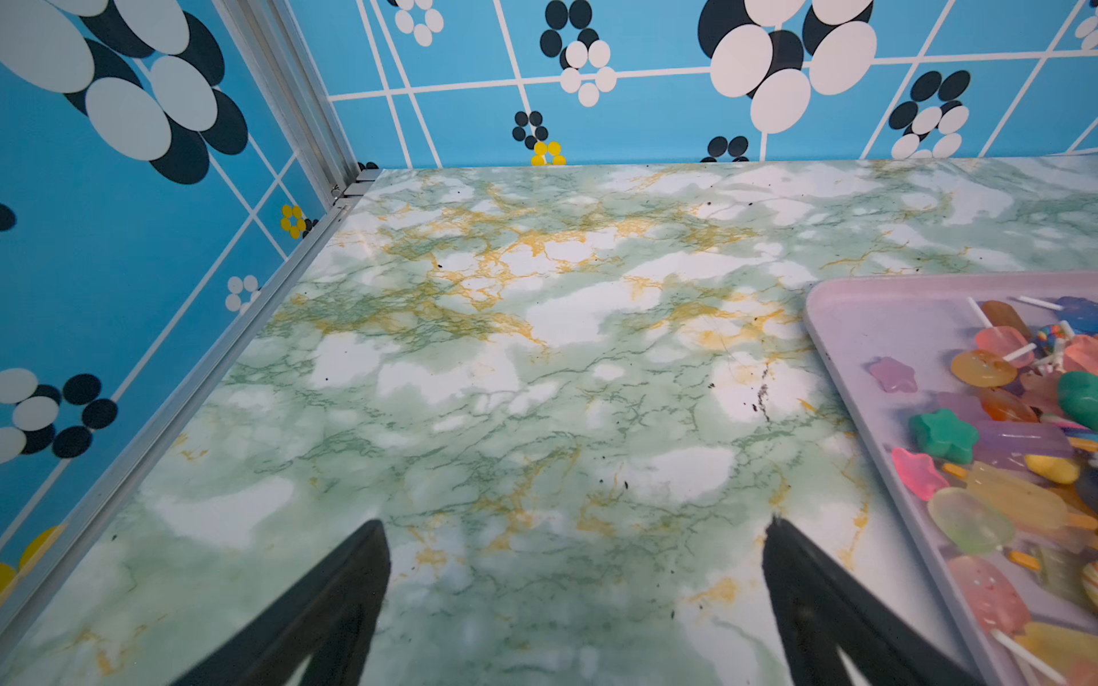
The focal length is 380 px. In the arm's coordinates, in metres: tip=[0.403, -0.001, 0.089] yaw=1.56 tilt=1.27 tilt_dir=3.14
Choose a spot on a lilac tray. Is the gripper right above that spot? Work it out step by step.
Lilac tray: at (905, 318)
Spot straight below the gripper: (575, 614)
Gap right in the picture: about 0.208 m
Gap up in the picture: about 0.139 m
Picture right, in the arm's axes = (cos(yaw), sin(yaw)) = (cos(1.56), sin(1.56)) = (0.011, 1.000)
Picture up, in the arm's axes = (-sin(yaw), cos(yaw)) = (-1.000, 0.011)
Move = gap right * picture right + gap up * picture up = 0.208 * (0.011, 1.000) + 0.139 * (-1.000, 0.011) = (-0.137, 0.210) m
Goal = tip + move = (0.403, -0.001) + (-0.137, 0.210) = (0.266, 0.209) m
Distance to move = sqrt((-0.137)^2 + 0.210^2) = 0.251 m
Lined up (within 0.02 m)? 0.251 >= 0.02, so no
